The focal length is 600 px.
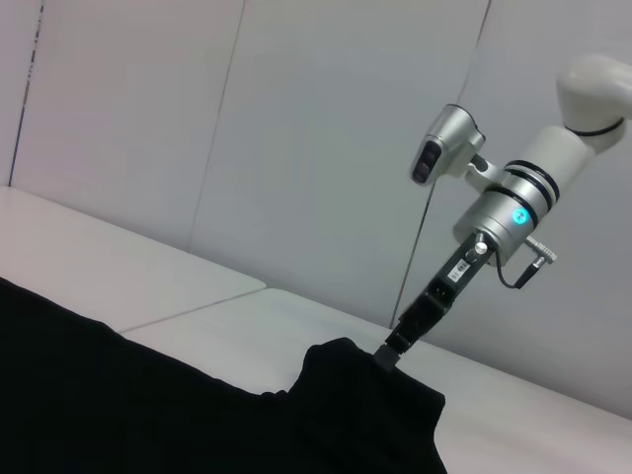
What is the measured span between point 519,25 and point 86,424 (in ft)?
2.42

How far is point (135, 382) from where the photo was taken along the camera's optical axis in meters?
0.52

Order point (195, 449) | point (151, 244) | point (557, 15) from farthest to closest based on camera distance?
point (151, 244), point (557, 15), point (195, 449)

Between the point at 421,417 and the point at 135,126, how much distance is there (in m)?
0.73

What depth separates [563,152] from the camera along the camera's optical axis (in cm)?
55.9

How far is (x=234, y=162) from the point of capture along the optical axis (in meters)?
0.99

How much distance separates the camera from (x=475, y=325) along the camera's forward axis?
88.8 centimetres

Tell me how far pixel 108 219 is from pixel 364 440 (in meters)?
0.74

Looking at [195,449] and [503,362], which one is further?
[503,362]

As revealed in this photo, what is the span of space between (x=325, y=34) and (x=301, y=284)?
0.39 metres

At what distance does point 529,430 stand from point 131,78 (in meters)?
0.81

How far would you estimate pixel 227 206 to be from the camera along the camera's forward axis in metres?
1.01

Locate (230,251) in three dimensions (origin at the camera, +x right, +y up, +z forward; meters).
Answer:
(-0.132, -0.018, 1.015)

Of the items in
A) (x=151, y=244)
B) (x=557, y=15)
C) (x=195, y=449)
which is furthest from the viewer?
(x=151, y=244)

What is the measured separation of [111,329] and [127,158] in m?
0.51

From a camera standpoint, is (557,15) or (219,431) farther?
(557,15)

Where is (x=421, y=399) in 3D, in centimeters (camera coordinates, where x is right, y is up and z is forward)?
(9.9, -14.1, 53.6)

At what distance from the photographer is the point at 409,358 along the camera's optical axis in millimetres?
795

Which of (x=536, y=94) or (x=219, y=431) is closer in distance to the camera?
(x=219, y=431)

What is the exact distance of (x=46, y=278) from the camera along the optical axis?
2.354ft

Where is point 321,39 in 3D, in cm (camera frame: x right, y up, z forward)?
(1.9, 30.8, 92.3)

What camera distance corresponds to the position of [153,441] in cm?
44.0

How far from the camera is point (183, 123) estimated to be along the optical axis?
1.01 meters
